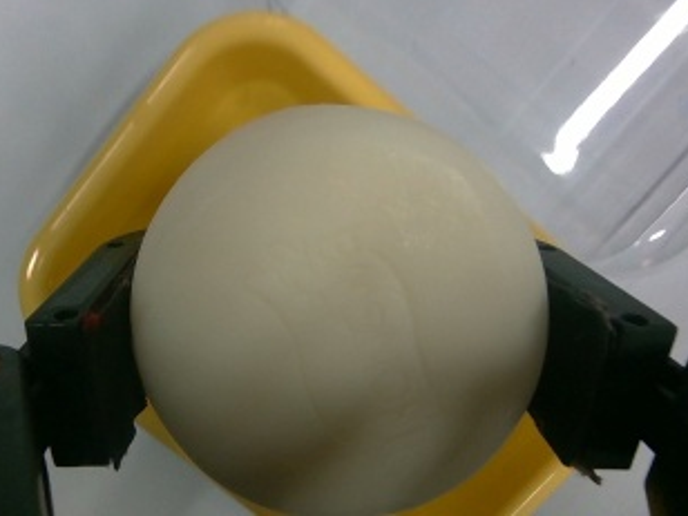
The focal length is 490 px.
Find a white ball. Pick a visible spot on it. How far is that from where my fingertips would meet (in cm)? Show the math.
Where the fingertips would meet: at (320, 280), depth ≈ 11.4 cm
White ball: at (340, 313), depth ≈ 6.9 cm
Forward = object depth - fingertip depth = 6.9 - 11.4 = -4.5 cm
Right of the fingertips ≈ -0.1 cm
Down from the fingertips ≈ 0.2 cm
Distance = √(forward² + right² + down²) = √((-4.5)² + (-0.1)² + 0.2²) = 4.5 cm
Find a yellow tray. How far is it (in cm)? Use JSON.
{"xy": [253, 65], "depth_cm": 11.6}
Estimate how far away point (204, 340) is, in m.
0.072
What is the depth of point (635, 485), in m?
0.154
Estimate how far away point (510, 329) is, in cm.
7.3
